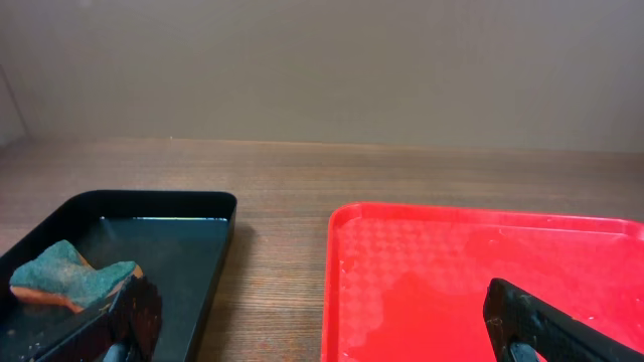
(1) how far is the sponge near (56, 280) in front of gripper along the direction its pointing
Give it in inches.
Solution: Approximately 5.2 inches
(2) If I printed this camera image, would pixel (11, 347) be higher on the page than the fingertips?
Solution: No
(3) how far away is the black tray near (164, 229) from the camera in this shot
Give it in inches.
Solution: Approximately 14.5 inches
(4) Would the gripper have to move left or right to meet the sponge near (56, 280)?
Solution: Left
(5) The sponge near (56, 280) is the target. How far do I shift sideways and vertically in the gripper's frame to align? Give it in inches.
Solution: Left by 8.6 inches / down by 4.6 inches
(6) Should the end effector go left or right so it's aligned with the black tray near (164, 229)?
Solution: Left
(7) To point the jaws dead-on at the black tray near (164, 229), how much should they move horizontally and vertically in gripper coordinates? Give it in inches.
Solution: Left by 7.0 inches / down by 5.5 inches
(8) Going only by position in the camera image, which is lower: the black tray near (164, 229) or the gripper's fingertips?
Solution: The gripper's fingertips
